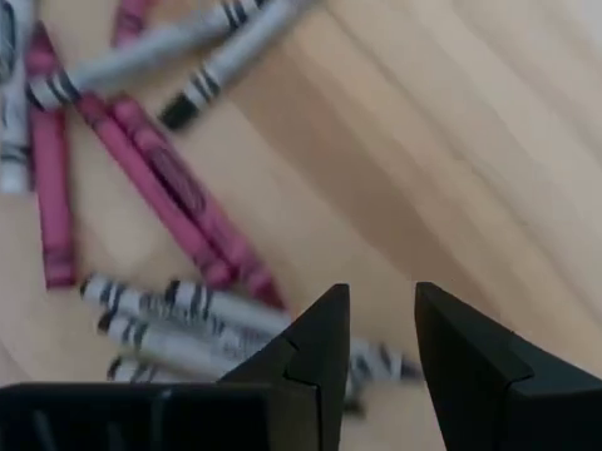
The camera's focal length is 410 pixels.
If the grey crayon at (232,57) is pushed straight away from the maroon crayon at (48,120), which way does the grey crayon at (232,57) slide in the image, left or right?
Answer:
Right
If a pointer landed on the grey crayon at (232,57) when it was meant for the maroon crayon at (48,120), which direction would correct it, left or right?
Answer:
Left
